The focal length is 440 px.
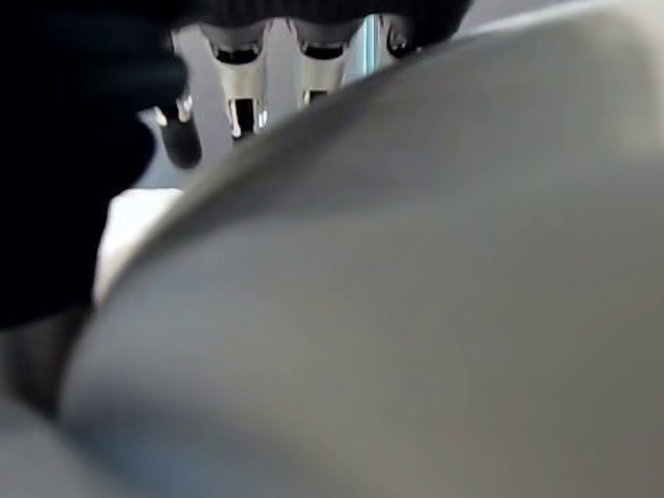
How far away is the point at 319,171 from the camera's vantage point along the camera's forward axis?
0.075m

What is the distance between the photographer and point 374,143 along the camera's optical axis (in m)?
0.076

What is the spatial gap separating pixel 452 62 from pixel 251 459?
7.3cm

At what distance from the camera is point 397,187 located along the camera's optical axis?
0.071 meters

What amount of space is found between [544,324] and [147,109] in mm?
63

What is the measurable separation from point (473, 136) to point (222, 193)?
0.043m

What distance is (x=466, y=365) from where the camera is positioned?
61mm

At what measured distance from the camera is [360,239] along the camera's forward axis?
0.069m

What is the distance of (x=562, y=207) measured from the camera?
0.219 feet

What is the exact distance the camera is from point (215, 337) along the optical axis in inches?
2.66

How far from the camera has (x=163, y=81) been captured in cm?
6.3

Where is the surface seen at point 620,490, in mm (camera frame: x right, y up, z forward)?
(36, -30, 57)

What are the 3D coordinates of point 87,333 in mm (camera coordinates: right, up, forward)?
(-41, -14, 72)

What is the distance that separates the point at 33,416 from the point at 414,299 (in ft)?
0.204

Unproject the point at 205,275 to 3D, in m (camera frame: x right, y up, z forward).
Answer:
(-0.021, -0.004, 0.071)

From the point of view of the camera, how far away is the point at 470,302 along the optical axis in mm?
64

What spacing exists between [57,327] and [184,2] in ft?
0.174
